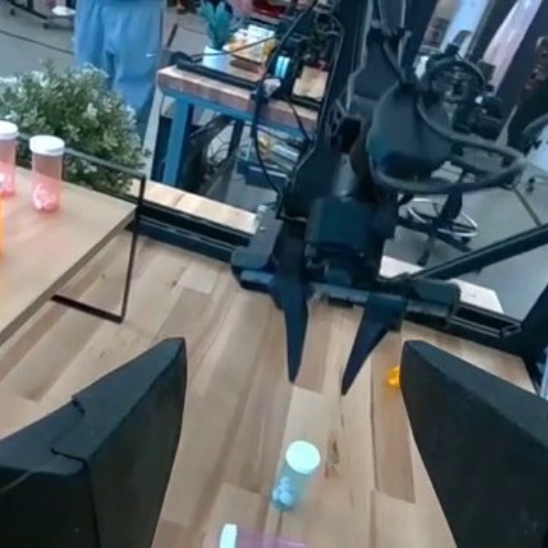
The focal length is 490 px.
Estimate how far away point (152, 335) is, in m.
0.552
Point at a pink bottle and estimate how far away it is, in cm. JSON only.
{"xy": [47, 146], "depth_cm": 40.2}
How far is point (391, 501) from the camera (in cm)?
44.5
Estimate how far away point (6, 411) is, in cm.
42.5
